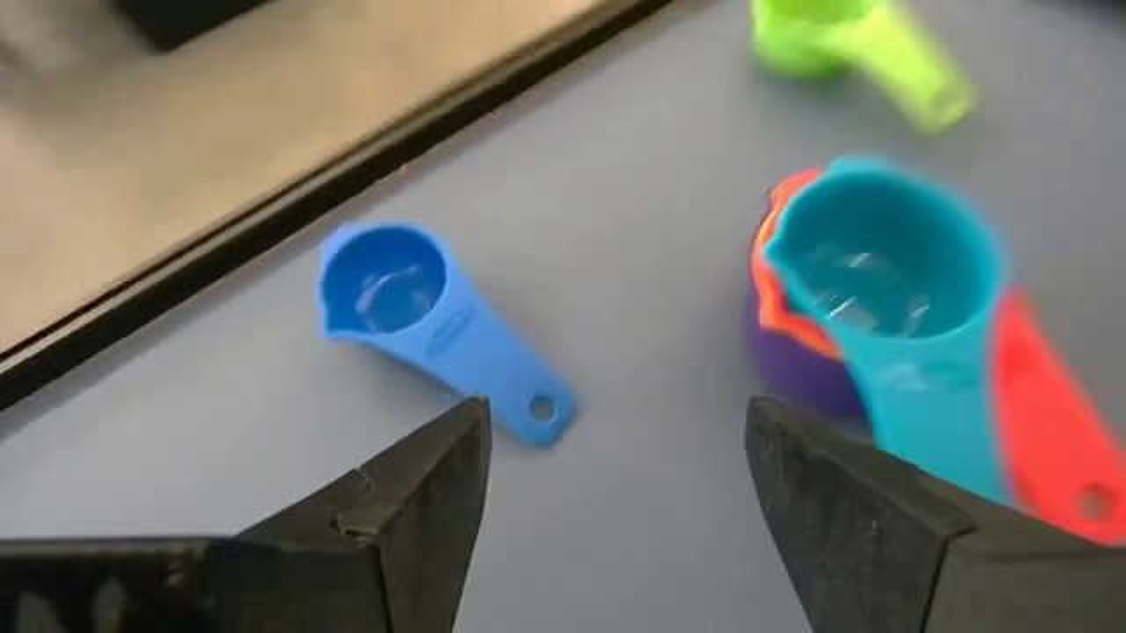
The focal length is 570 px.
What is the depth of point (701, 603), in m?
0.201
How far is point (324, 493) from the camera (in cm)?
6.8
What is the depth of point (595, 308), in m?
0.269
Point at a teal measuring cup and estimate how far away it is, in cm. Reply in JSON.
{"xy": [885, 257], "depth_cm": 22.0}
